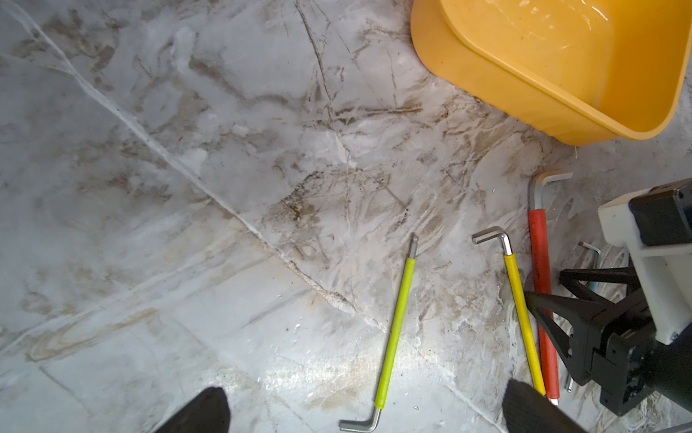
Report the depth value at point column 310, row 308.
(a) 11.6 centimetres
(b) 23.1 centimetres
(b) 23.1 centimetres
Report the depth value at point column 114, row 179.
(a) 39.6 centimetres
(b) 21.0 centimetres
(b) 21.0 centimetres
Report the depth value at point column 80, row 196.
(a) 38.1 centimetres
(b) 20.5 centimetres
(b) 20.5 centimetres
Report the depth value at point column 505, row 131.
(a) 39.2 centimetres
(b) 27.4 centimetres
(b) 27.4 centimetres
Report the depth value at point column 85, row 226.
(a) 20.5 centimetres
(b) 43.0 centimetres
(a) 20.5 centimetres
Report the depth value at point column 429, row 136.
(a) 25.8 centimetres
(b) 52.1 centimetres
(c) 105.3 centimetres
(a) 25.8 centimetres
